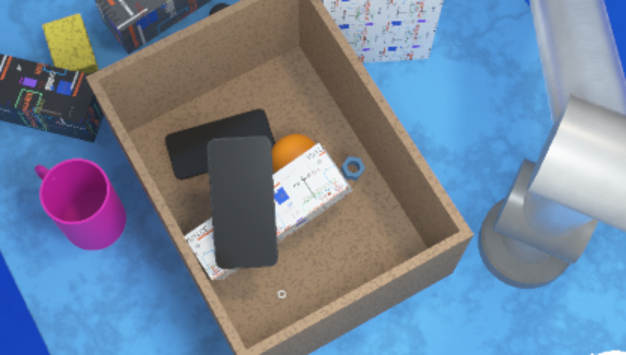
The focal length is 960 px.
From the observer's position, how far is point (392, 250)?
1259 millimetres

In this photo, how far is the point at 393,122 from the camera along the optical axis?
114.2cm

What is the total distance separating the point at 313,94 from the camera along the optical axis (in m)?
1.339

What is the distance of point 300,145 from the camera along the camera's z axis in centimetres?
123.7

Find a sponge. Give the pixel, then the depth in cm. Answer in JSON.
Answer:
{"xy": [71, 44], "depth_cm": 133.7}

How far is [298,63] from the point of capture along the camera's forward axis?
53.38 inches

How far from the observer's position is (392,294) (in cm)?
114.9

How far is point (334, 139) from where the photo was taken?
1.315 meters

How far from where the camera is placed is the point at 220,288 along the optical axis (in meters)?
1.240
